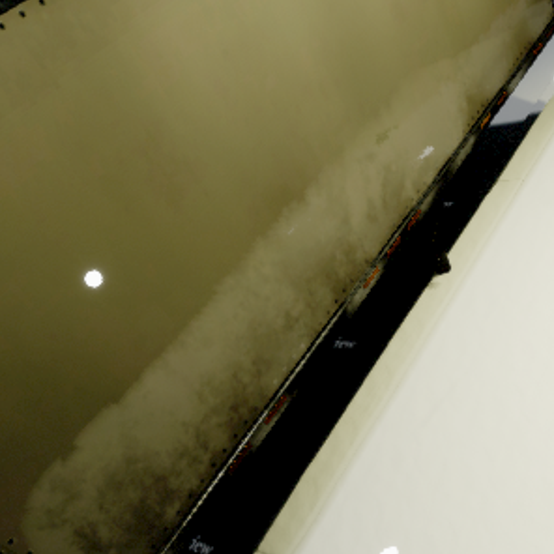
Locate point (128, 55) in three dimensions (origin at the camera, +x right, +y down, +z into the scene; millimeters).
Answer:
(-723, -1099, 3535)

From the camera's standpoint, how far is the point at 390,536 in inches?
156

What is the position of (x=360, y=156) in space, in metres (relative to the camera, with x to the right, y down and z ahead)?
(0.67, -0.90, 4.82)

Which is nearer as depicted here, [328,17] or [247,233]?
[247,233]

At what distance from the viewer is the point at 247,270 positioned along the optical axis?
405 centimetres

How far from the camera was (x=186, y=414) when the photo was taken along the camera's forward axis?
12.2 feet

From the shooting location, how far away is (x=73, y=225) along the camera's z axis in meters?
3.30

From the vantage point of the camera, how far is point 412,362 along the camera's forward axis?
17.4 feet

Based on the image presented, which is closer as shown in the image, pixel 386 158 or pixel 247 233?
pixel 247 233

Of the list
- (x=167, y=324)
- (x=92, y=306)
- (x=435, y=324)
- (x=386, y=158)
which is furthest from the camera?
(x=435, y=324)

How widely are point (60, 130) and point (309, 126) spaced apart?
175 cm

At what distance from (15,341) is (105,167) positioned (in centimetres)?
99

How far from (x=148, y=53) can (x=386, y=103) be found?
211 centimetres

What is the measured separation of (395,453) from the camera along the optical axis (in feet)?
14.9

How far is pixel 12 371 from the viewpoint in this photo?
10.1ft

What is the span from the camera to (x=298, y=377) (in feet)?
14.2

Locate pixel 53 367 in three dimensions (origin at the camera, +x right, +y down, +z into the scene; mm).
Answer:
(-1092, 481, 3198)

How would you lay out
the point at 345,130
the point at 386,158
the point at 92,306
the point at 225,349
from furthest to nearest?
the point at 386,158 → the point at 345,130 → the point at 225,349 → the point at 92,306

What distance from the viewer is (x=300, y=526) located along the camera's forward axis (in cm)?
441

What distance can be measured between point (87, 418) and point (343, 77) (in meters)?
2.99

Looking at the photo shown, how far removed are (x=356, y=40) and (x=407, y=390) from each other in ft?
9.05

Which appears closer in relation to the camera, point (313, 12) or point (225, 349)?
point (225, 349)

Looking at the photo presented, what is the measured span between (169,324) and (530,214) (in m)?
4.28
